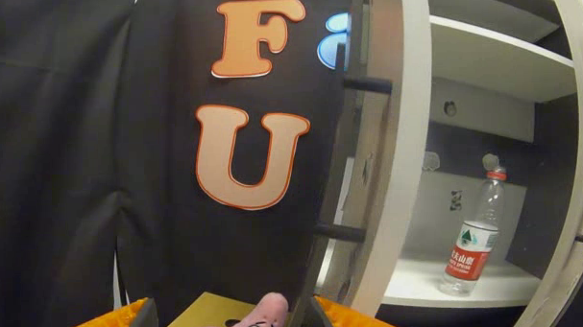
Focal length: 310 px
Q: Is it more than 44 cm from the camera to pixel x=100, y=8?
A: Yes
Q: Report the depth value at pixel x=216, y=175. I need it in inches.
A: 31.2 in
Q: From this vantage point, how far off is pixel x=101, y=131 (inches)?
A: 26.6 in
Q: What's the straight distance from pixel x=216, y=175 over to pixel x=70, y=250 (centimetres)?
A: 45.7 cm
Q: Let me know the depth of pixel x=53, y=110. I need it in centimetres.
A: 53.5 cm
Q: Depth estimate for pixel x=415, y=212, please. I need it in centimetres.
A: 62.6 cm
